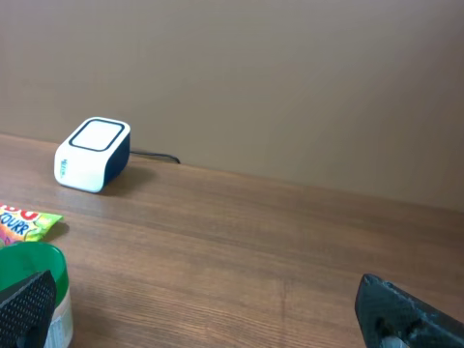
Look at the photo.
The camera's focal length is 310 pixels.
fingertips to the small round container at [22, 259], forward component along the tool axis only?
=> 11.4 cm
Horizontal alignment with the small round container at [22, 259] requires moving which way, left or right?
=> Left
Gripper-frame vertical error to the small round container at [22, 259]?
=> 8.7 cm down
